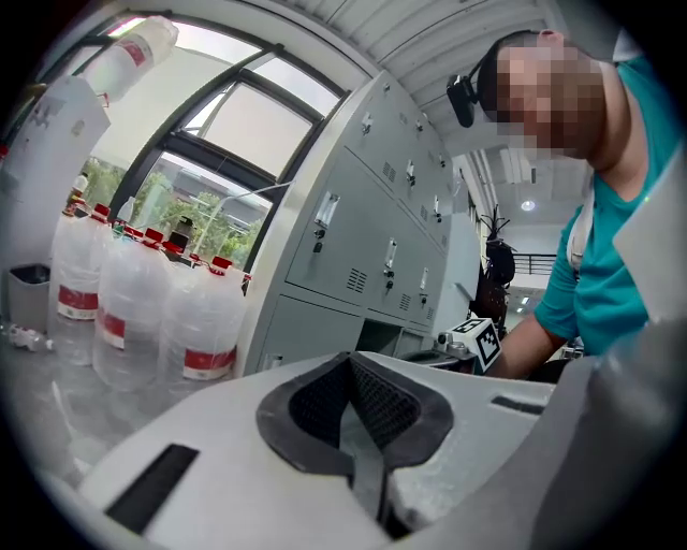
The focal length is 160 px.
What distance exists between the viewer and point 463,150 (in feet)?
4.753

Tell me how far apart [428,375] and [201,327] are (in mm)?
499

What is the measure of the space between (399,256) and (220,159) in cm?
115.4

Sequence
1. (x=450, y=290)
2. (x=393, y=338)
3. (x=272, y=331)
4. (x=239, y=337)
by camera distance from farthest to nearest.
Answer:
(x=450, y=290)
(x=393, y=338)
(x=239, y=337)
(x=272, y=331)

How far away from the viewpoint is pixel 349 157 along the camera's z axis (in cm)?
45.4

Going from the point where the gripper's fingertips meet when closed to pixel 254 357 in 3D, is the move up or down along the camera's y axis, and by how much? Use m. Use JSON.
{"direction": "down", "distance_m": 0.148}

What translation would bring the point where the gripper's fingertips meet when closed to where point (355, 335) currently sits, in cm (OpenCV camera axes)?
(3.0, 15.7, 39.3)

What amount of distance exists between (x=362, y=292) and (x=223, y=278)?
1.386ft

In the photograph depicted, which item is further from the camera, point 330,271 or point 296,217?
point 330,271

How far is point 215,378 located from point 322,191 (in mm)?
625

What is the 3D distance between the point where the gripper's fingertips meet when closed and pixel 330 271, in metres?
0.334

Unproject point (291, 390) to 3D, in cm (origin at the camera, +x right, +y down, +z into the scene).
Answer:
(-2.3, 5.3, 6.0)

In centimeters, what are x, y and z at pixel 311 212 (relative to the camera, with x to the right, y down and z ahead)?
(-8.2, -14.9, 39.5)

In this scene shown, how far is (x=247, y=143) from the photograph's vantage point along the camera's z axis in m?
0.826

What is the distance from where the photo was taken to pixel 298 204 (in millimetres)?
405

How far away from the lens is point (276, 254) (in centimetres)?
38.7

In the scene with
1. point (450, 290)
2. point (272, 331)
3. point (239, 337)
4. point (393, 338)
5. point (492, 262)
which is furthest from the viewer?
point (492, 262)

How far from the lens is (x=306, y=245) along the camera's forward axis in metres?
0.393

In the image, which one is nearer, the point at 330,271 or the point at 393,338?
the point at 330,271

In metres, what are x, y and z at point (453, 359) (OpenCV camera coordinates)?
(0.166, 0.134, 0.200)

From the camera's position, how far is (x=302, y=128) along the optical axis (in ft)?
3.445

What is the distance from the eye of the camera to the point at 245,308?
44.4 centimetres

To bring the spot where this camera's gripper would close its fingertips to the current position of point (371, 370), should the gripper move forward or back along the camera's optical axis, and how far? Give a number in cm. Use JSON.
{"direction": "back", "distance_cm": 2.7}

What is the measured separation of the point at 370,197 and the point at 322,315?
0.406 metres

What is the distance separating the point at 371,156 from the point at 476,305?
1.553 m

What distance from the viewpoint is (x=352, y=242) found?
477 millimetres

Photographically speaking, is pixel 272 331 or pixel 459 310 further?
pixel 459 310
